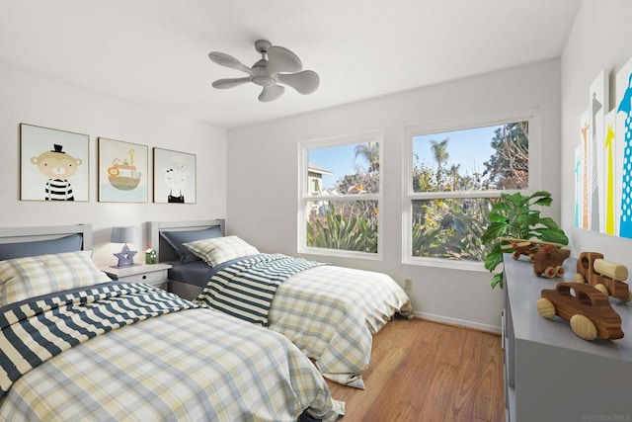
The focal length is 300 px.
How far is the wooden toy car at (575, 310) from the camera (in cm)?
71.5
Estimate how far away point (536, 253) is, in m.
1.29
